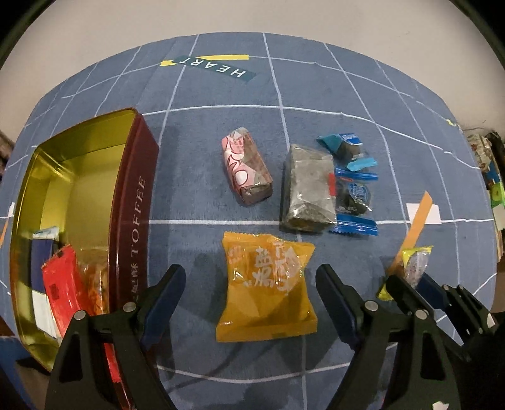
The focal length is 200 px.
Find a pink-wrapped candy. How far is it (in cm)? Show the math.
Location: (248, 172)
Edge pixels: (228, 174), (262, 158)
Apparent span = sqrt((262 - 228)^2 + (174 - 158)^2) = 38 px
Physical span: about 2.6 cm
Distance from the camera = focal length * physical span / apparent span = 200 * 2.6 / 38 = 13.7 cm
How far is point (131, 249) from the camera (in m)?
0.112
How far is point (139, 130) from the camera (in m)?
0.121
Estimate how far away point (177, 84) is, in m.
0.194
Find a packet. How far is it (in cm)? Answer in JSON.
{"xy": [269, 305], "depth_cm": 10.9}
